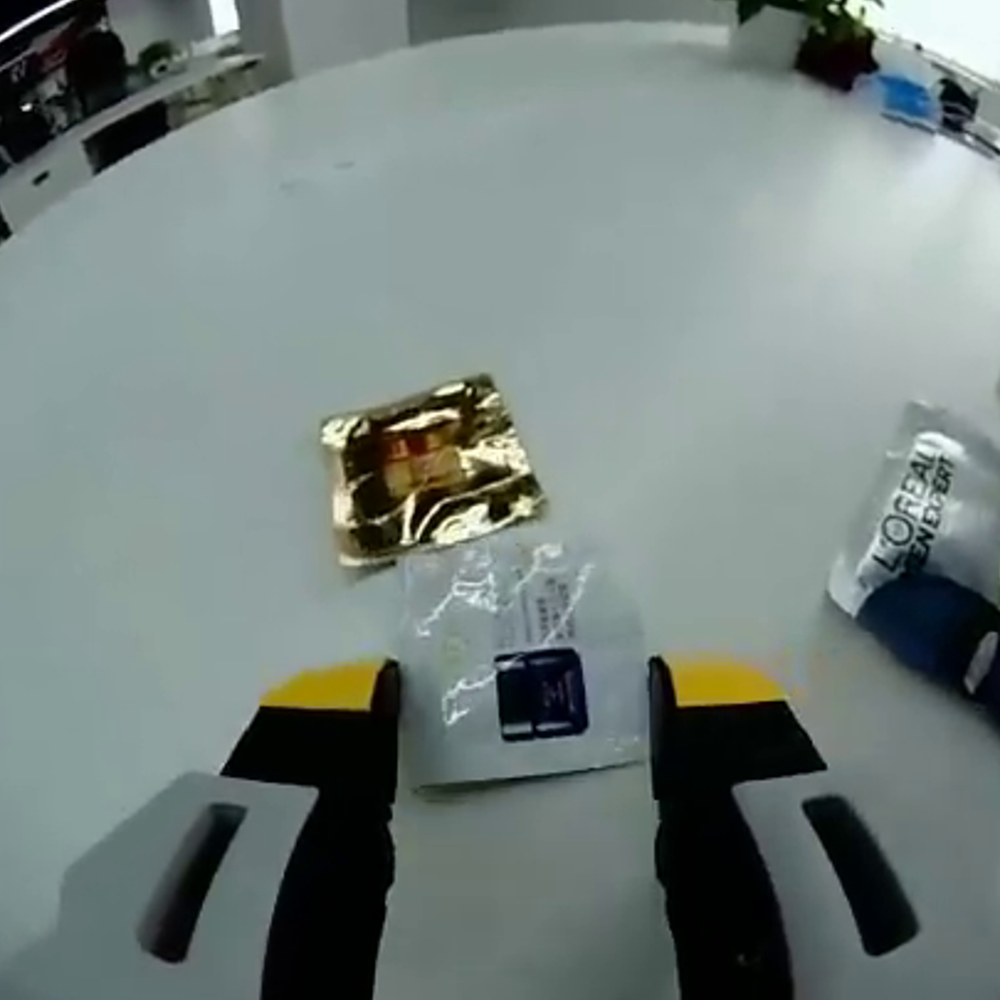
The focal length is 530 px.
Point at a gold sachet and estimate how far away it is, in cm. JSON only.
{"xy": [430, 467], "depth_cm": 16.6}
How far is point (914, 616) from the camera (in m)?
0.116
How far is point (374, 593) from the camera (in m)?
0.140
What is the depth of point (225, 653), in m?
0.127
